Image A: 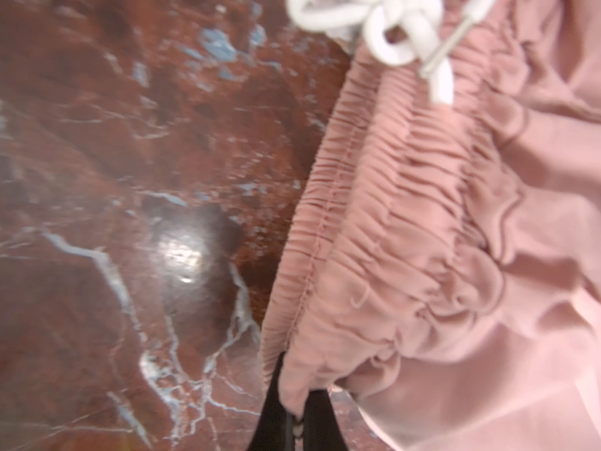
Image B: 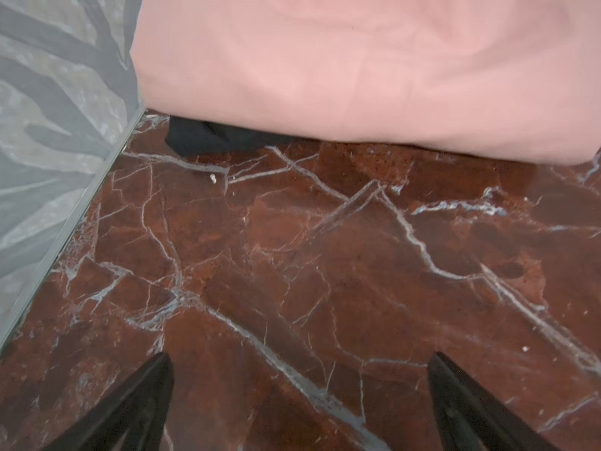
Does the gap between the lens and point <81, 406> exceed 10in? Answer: no
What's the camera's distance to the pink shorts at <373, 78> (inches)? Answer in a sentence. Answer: That's 5.7in.
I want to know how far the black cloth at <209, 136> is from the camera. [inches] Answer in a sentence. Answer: I'd estimate 7.3in.
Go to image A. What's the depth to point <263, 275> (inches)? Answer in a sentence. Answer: The depth is 4.0in.
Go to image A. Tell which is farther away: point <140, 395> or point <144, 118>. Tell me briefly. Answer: Point <140, 395>.
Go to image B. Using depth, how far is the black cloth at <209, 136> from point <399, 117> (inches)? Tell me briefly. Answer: Somewhere around 5.1in.
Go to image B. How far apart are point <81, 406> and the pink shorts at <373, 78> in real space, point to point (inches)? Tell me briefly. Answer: approx 9.6in
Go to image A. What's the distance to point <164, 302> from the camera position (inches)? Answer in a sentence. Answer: It's roughly 3.9in from the lens.
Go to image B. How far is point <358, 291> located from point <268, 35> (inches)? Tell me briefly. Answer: Best guess: 6.1in.
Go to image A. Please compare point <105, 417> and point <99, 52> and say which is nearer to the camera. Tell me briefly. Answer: point <99, 52>
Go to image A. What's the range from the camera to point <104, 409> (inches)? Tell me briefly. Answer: Maybe 4.2in.
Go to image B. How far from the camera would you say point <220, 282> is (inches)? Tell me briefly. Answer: 6.5in or so.
